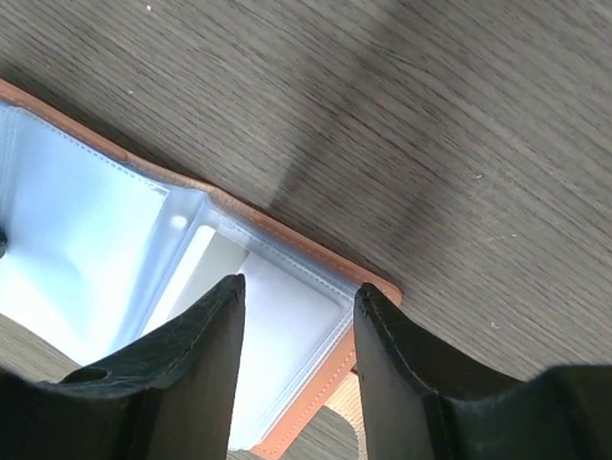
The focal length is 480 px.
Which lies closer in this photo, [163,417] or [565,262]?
[163,417]

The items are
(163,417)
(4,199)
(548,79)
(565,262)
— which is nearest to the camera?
(163,417)

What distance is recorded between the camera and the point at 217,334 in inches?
4.06

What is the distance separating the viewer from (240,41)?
0.446 feet

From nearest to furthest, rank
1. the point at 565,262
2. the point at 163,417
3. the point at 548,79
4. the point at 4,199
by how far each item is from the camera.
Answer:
the point at 163,417 < the point at 548,79 < the point at 565,262 < the point at 4,199

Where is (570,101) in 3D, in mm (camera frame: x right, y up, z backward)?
(70, 34, -126)

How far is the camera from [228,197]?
15.9 centimetres

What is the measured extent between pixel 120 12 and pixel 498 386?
13.7 cm

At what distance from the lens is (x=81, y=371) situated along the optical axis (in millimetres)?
77

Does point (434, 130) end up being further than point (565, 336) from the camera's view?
No

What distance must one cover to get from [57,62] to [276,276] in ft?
0.317

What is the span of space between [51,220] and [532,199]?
156 millimetres

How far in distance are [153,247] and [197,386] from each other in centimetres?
8.6

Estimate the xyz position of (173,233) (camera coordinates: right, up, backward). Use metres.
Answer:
(-0.044, -0.001, -0.160)

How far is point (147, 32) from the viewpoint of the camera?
140 millimetres

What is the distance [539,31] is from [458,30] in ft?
0.065

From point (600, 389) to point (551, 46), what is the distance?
0.113 meters

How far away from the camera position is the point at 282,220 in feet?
0.521

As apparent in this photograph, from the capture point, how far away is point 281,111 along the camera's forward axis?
143mm

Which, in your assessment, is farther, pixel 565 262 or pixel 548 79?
pixel 565 262

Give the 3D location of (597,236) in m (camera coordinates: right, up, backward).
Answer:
(0.086, -0.002, -0.141)

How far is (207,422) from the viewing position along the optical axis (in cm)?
9.5

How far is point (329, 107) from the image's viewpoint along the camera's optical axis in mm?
139
